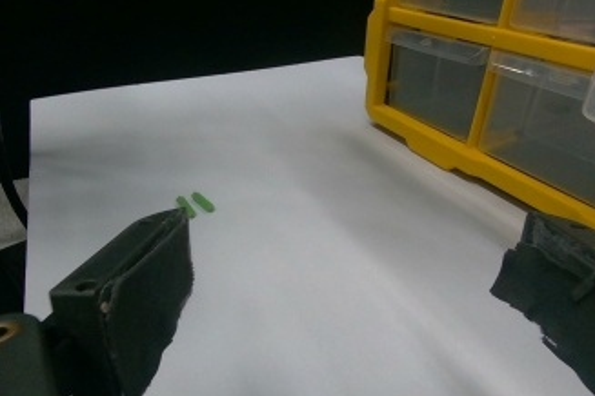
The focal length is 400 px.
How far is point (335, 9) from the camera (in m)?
1.012
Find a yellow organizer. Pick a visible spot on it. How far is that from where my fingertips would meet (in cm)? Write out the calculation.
Where the fingertips would meet: at (343, 231), depth ~ 11.2 cm
Yellow organizer: at (477, 86), depth ~ 31.5 cm
Forward = object depth - fingertip depth = 31.5 - 11.2 = 20.3 cm
Right of the fingertips ~ 12.4 cm
Down from the fingertips ~ -10.4 cm
Distance = sqrt(forward**2 + right**2 + down**2) = sqrt(20.3**2 + 12.4**2 + (-10.4)**2) = 26.0 cm
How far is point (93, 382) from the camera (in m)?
0.066
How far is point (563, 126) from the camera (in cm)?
26.7
